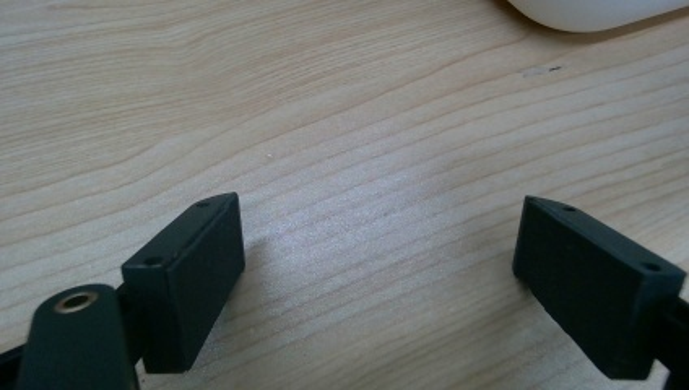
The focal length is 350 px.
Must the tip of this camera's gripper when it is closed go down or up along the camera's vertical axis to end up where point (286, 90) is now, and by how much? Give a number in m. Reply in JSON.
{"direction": "up", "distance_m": 0.048}

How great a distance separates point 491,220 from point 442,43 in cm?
8.1

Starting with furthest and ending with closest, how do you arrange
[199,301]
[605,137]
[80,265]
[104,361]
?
1. [605,137]
2. [80,265]
3. [199,301]
4. [104,361]

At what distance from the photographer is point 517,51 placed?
14.6 cm

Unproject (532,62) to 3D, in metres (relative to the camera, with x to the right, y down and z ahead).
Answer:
(0.077, -0.054, 0.144)

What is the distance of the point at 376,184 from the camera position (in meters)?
0.116

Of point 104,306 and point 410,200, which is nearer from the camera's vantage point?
point 104,306

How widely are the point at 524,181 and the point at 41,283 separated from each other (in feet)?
0.492

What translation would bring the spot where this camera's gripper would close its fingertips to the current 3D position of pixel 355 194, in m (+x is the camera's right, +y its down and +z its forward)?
(-0.006, -0.008, 0.001)

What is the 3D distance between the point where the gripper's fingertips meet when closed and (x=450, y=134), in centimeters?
4.3

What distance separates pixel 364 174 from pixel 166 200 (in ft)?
0.211

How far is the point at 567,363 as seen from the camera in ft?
0.298

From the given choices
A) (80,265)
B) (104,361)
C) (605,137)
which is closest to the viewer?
(104,361)

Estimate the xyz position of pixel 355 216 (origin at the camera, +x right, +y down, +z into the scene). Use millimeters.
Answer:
(3, 7, 111)

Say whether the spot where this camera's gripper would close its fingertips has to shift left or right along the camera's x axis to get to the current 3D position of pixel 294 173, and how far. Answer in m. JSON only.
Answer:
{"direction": "left", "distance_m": 0.026}

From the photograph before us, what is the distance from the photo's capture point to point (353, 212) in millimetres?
111

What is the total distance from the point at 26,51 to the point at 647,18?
0.265m

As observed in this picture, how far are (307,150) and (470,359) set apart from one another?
8.0 centimetres

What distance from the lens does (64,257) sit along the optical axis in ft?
0.337

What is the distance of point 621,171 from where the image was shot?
0.119 m

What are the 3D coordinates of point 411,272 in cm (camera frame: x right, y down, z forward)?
(2.0, 2.2, 10.3)

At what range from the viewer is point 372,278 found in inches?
4.01

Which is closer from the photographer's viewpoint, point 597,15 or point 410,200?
point 410,200

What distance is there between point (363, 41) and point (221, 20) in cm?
6.3

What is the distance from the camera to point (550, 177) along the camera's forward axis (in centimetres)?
11.8

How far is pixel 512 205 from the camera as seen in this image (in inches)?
4.44
